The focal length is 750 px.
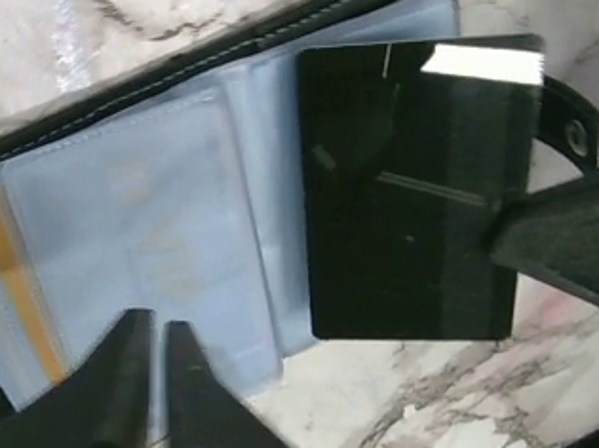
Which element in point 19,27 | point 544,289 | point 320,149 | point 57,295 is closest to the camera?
point 19,27

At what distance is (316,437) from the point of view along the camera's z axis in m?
0.27

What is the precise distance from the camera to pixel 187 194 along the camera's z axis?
0.18 m

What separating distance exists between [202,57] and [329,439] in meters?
0.15

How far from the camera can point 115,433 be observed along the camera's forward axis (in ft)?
0.27

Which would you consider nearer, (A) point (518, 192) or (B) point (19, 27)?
(B) point (19, 27)

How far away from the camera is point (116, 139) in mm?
164

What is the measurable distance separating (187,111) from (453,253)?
0.08 metres

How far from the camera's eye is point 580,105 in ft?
0.68

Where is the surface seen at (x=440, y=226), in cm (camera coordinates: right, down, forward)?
(3.5, 0.1, 19.6)

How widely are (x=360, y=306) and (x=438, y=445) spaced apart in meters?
0.13

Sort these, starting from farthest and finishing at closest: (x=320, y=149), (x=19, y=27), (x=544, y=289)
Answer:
(x=544, y=289)
(x=320, y=149)
(x=19, y=27)

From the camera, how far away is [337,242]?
203 millimetres

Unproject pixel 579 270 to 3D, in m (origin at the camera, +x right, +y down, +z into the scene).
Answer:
(0.067, 0.011, 0.192)

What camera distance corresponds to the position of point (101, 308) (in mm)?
180

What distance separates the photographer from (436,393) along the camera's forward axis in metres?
0.29

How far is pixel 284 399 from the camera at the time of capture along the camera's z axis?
0.25 metres

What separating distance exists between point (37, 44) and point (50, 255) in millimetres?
47

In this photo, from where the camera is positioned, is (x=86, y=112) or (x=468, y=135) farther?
(x=468, y=135)

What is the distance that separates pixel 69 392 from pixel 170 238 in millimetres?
88

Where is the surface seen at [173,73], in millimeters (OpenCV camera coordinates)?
(-29, -35, 173)

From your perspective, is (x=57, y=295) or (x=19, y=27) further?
(x=57, y=295)
